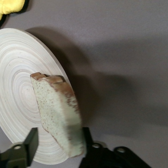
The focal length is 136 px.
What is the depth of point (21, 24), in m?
0.28
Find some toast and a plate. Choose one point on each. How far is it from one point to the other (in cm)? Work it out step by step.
Toast: pixel (55, 109), depth ≈ 18.2 cm
Plate: pixel (8, 76), depth ≈ 32.8 cm
Gap across the image ≈ 13.8 cm
Depth gap = 32.8 - 18.2 = 14.6 cm
Straight-line distance = √(gap across the image² + depth gap²) = √(13.8² + 14.6²) = 20.1 cm
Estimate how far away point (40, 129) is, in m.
0.31
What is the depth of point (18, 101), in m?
0.34
